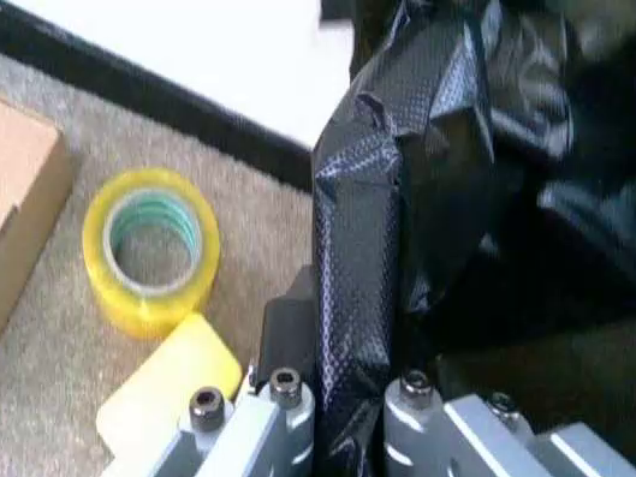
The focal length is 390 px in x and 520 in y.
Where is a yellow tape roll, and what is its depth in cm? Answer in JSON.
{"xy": [153, 195], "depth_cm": 37.6}
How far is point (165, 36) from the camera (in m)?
0.36
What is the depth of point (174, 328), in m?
0.35
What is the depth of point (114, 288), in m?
0.34
